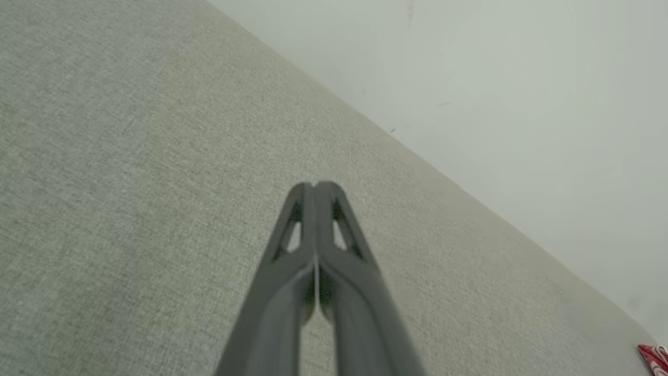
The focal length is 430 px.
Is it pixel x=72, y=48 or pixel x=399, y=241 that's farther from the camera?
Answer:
pixel x=399, y=241
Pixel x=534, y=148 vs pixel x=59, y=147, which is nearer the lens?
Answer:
pixel x=59, y=147
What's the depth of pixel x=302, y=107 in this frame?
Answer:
around 311 mm
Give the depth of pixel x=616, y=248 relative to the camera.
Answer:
around 773 mm
